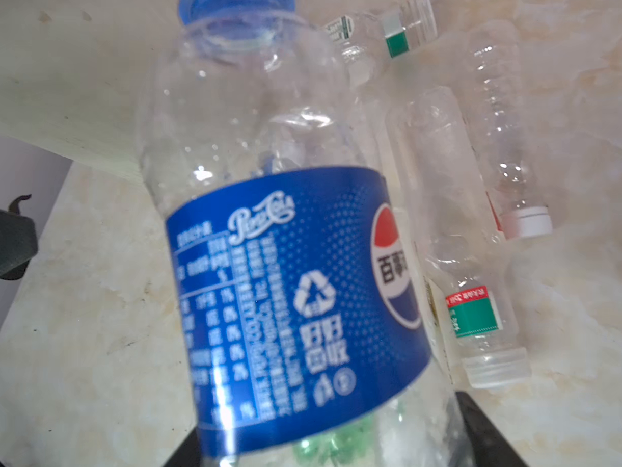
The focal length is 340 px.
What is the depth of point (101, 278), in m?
0.465
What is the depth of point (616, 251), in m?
0.245
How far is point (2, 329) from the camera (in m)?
0.524
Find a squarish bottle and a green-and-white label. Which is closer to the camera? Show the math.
Squarish bottle: pixel (308, 383), depth ≈ 5.5 cm
Green-and-white label: pixel (471, 305), depth ≈ 22.8 cm
Comparison: 5.5 < 22.8
Closer: squarish bottle
